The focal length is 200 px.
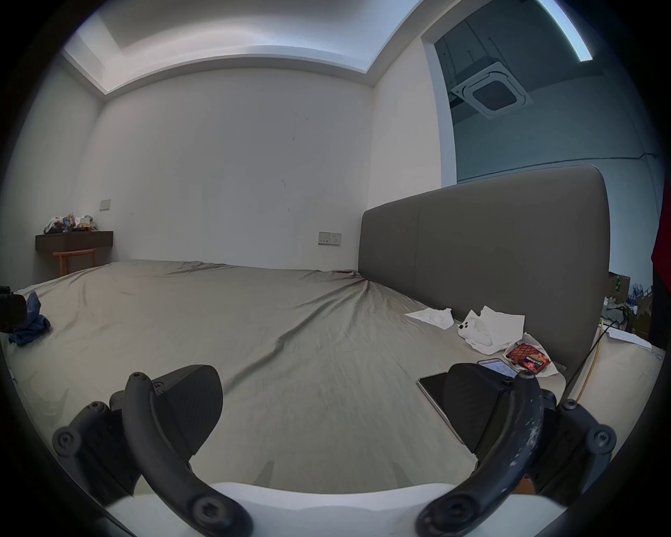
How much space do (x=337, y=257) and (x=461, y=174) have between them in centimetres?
536.9

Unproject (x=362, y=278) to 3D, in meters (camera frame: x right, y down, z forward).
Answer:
(0.178, 0.063, 1.326)

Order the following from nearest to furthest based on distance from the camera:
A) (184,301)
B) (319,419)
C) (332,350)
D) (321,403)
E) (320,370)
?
(319,419), (321,403), (320,370), (332,350), (184,301)

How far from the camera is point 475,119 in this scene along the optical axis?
11.614 ft

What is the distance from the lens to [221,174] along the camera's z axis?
123.7 cm

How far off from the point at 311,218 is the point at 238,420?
4.636ft

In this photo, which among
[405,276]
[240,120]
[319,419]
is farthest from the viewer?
[240,120]

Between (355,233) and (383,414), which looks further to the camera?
(355,233)

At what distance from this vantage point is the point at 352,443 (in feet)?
0.584

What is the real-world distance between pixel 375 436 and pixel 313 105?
1996 mm

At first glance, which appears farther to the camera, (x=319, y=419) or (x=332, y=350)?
(x=332, y=350)

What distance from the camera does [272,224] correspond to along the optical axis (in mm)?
1403

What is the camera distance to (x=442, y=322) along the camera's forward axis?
58.4 cm

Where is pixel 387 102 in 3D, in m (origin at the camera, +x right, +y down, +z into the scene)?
(0.413, -1.343, 1.197)

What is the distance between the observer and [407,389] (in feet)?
0.926

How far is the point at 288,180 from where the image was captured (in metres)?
1.387

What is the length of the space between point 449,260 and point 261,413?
72.0cm

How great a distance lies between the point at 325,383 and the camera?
0.294m

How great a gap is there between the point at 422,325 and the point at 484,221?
0.386 metres

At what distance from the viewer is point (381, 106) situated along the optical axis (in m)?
1.289

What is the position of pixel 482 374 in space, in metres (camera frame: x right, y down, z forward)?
(0.061, 0.044, 0.060)

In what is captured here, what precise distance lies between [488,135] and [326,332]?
605.9 cm

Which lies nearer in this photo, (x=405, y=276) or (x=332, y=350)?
(x=332, y=350)
